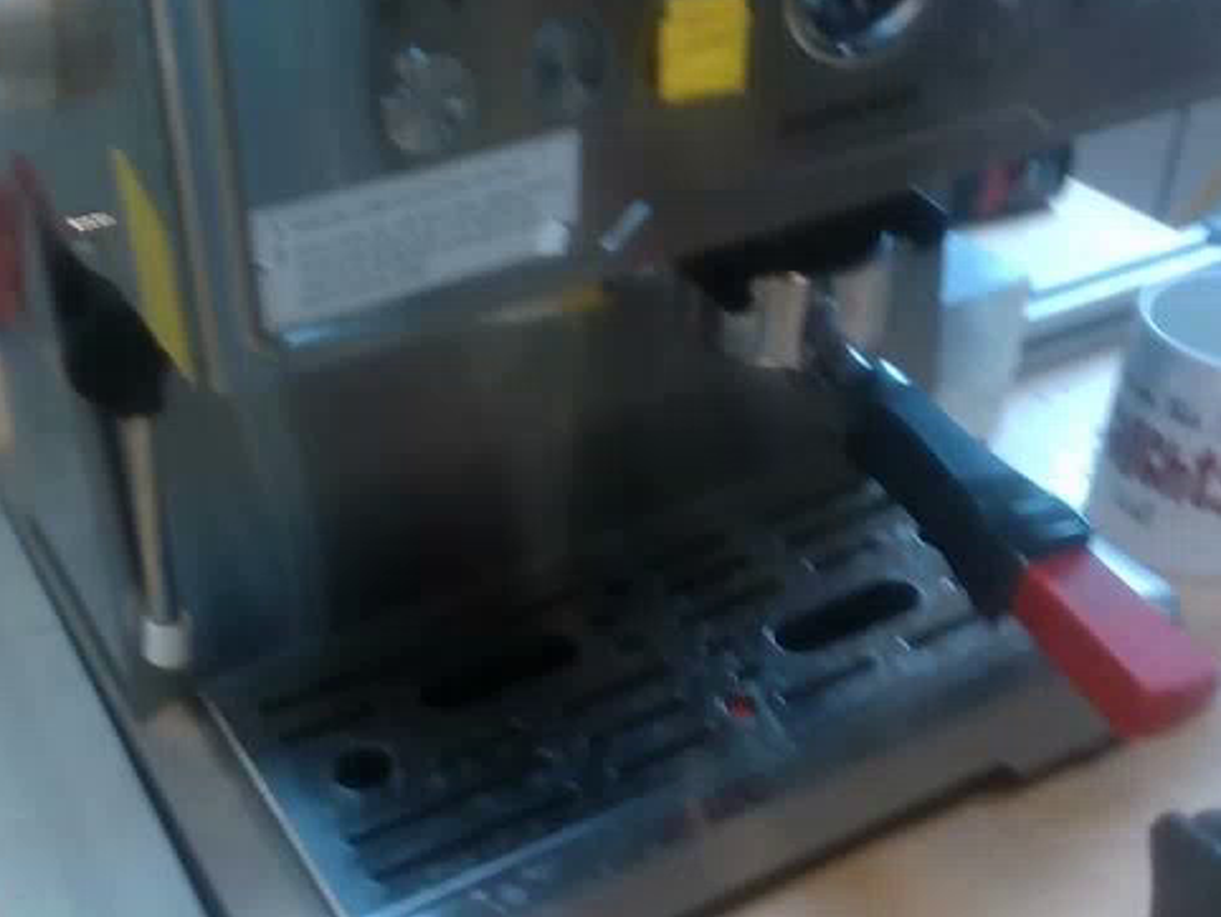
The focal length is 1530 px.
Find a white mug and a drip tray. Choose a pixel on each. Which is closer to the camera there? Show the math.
White mug: pixel (1202, 429), depth: about 56.0 cm
Drip tray: pixel (616, 708), depth: about 47.0 cm
Compare the depths: 47.0 < 56.0
Answer: drip tray
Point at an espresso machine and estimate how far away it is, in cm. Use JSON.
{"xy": [411, 249], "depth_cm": 29.7}
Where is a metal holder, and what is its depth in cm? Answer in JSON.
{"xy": [943, 480], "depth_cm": 40.1}
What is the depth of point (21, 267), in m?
0.432
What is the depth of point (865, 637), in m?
0.495
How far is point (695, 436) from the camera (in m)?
0.534
